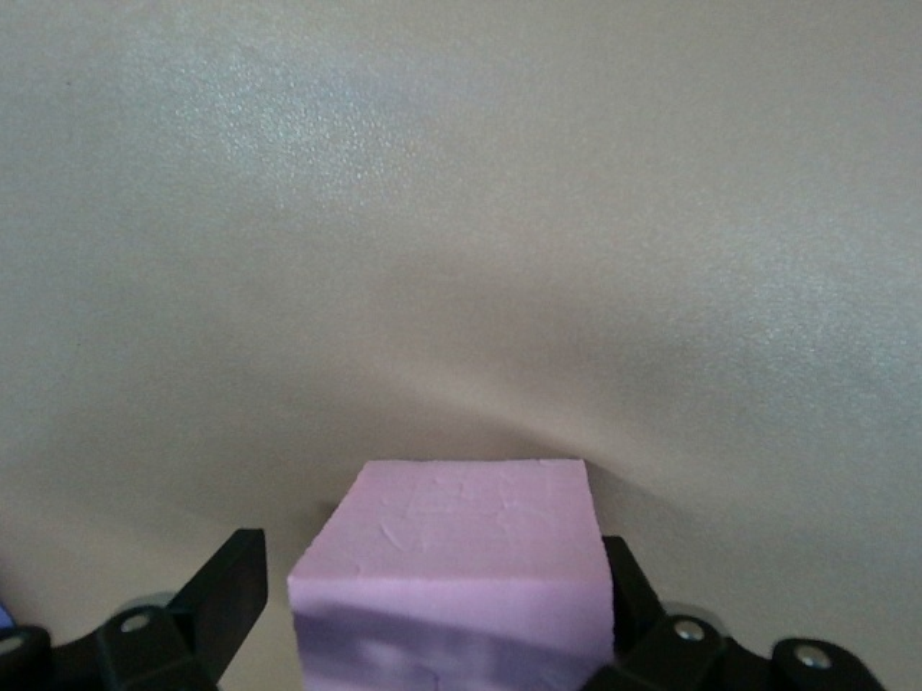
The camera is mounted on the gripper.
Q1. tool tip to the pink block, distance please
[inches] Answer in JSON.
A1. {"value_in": 2.5}

